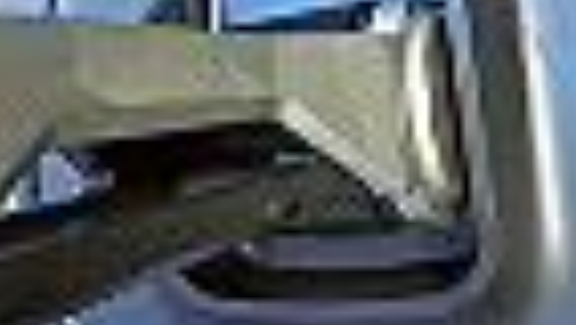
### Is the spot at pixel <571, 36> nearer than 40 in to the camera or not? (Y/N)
Y

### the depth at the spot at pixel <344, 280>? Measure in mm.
451 mm or so.

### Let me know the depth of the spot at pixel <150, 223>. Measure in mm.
It's roughly 216 mm from the lens.

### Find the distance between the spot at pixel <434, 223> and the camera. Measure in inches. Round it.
About 16 in.

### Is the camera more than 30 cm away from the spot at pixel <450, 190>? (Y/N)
Y

